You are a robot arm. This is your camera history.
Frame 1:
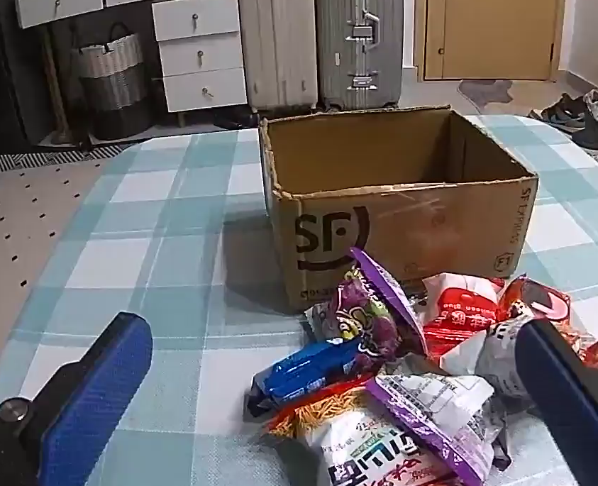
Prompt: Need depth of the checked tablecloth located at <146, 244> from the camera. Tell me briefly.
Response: 48.8 centimeters from the camera.

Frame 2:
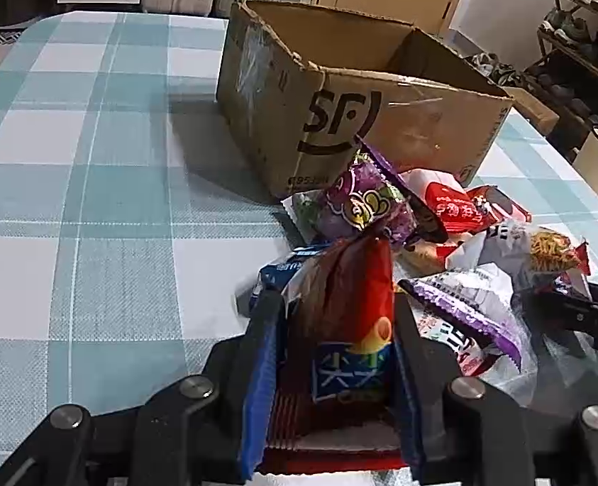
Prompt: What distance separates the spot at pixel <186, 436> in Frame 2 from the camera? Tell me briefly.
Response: It's roughly 6.8 centimeters from the lens.

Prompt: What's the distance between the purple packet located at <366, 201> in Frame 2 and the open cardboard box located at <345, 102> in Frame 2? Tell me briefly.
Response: I'd say 7.3 centimeters.

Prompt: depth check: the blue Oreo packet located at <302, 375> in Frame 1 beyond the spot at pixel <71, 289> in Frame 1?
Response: no

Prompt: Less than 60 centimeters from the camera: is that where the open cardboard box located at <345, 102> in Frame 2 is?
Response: yes

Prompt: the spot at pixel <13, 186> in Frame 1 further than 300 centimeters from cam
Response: no

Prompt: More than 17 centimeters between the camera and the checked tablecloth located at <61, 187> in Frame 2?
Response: yes

